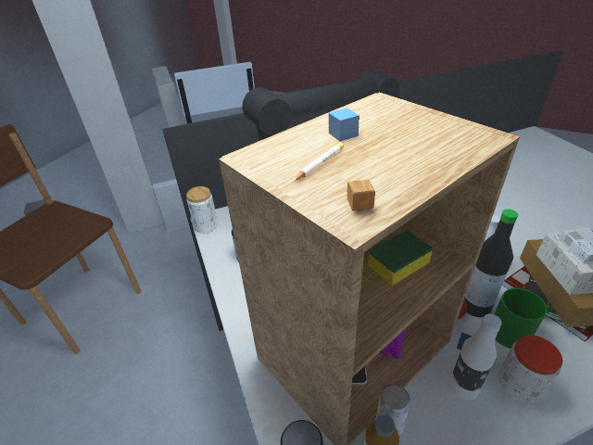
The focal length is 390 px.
Q: What's the distance to the box seen at (565, 265) from the camera position? I need it in inches.
A: roughly 35.3 inches
Q: What depth would a depth sensor at the camera report for the jar seen at (202, 209)? I need it in inches.
A: roughly 47.9 inches
Q: Work out whether the cube seen at (360, 195) or the surface at (128, 433) is the more distant one.
A: the surface at (128, 433)
Q: Say the depth of the surface at (558, 263). I need it in inches.
A: roughly 36.2 inches
Q: The surface at (517, 334) to the jar seen at (202, 209), how far? I need it in inches.
A: roughly 35.9 inches
Q: How much greater is the camera distance to the surface at (447, 309) than to the surface at (450, 197)? I need it in inches.
A: roughly 5.5 inches
Q: Does the camera see the surface at (367, 126) at a greater distance than the surface at (517, 334)?
A: no
Q: Find the distance between the surface at (473, 413) and the camera. I need it in inches.
A: roughly 31.2 inches
